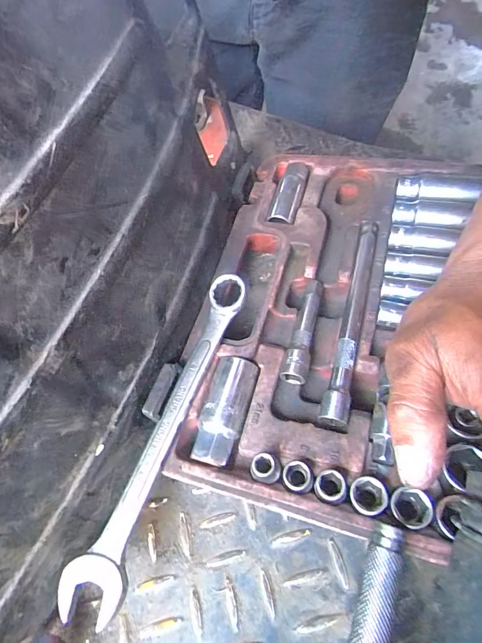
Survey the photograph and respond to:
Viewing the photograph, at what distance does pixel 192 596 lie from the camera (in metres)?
0.211

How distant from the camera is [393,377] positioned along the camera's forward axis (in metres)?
0.180

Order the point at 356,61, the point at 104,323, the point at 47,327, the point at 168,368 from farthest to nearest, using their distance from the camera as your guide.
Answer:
1. the point at 356,61
2. the point at 168,368
3. the point at 104,323
4. the point at 47,327

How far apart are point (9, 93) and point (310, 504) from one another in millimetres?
219

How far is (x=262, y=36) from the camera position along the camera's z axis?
43.9 cm

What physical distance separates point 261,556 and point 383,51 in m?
0.516

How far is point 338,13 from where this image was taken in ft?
1.323

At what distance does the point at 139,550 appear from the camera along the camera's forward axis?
8.95 inches

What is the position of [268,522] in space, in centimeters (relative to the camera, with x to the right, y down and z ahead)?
(1.6, 11.6, 22.3)

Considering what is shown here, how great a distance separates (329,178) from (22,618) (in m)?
0.352

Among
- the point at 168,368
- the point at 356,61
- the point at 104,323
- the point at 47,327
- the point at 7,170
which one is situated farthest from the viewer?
the point at 356,61

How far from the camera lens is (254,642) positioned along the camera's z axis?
19.6cm

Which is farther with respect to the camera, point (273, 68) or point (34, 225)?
point (273, 68)

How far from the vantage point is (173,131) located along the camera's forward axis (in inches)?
8.82

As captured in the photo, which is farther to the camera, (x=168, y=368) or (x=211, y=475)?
(x=168, y=368)

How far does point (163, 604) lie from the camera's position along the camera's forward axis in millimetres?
212

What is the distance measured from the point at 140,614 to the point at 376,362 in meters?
0.193

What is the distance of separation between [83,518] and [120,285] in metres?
0.128

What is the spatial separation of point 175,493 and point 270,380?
0.092m

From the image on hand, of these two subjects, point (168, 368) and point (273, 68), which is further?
point (273, 68)

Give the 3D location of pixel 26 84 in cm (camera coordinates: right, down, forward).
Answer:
(-7.7, -8.6, 13.9)

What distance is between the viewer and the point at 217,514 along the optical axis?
23.0cm

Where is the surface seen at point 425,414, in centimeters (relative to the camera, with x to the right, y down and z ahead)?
(7.7, 3.9, 16.1)
